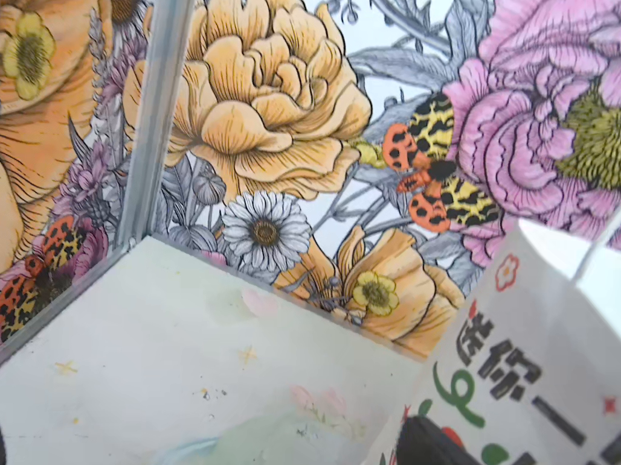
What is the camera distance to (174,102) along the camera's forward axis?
533 mm

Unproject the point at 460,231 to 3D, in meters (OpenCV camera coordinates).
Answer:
(0.169, -0.003, 0.555)

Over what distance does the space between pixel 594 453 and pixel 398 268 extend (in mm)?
412

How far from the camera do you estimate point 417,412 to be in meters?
0.270

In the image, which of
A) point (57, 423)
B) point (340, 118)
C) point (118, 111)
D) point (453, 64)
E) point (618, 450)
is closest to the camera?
point (618, 450)

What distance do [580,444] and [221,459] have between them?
27.1 centimetres

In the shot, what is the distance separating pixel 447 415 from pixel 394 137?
34.1 centimetres

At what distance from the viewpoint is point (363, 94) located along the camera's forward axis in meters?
0.507

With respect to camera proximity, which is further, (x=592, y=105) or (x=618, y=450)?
(x=592, y=105)

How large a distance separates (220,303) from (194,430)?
17.5 centimetres

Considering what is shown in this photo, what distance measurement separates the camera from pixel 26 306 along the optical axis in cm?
40.2

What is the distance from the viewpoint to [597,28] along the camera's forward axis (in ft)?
1.523

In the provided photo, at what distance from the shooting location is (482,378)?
0.748ft

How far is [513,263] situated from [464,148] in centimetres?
31.2

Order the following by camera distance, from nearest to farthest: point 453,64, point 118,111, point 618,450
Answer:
point 618,450 → point 118,111 → point 453,64

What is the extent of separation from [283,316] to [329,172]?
18.5 cm

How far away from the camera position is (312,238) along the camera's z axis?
1.926ft

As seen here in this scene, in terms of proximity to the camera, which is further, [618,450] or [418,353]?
[418,353]

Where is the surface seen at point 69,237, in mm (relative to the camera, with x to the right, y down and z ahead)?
(-292, 7, 442)

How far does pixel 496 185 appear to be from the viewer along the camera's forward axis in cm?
52.8

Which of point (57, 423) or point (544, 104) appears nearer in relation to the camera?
point (57, 423)

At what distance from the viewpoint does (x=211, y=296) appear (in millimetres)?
520

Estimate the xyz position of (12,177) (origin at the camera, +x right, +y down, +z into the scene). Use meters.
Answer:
(-0.266, -0.046, 0.312)
